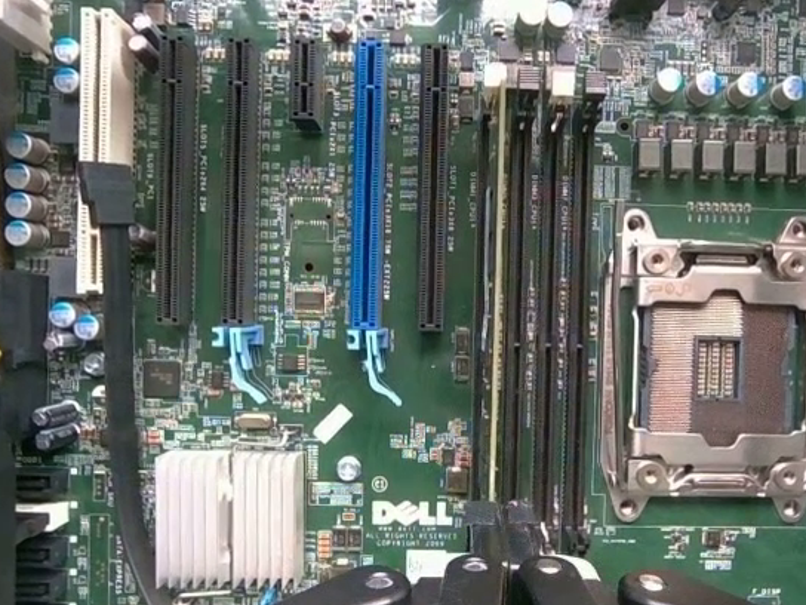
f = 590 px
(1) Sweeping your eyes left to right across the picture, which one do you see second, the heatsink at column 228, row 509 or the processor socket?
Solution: The processor socket
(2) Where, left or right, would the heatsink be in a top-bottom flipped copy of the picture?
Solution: Left
